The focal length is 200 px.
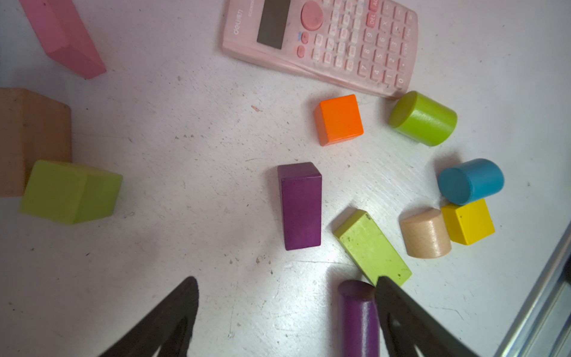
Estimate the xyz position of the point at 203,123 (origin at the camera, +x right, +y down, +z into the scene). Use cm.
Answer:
(-6.2, -3.9, 15.3)

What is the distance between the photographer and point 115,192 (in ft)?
0.468

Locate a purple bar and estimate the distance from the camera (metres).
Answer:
(299,206), 0.145 metres

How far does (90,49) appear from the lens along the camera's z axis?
0.137 meters

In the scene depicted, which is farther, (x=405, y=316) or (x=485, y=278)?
(x=485, y=278)

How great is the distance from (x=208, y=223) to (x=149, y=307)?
69 mm

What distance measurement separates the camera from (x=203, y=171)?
0.153m

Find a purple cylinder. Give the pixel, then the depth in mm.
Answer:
(359,320), 139 mm

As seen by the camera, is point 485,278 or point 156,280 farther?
point 485,278

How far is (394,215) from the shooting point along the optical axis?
170 millimetres

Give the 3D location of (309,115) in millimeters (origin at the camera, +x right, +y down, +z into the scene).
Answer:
(19, -48, 162)

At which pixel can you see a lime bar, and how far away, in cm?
(373, 246), 15.2 cm

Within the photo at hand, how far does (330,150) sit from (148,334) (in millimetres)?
144

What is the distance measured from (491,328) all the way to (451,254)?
0.242 ft

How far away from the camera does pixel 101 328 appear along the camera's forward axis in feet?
0.471

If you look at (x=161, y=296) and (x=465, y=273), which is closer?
(x=161, y=296)

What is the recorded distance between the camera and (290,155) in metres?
0.160

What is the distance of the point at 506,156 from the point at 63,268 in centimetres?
37.0

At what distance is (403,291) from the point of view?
0.082 m

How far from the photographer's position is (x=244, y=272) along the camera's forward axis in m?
0.156
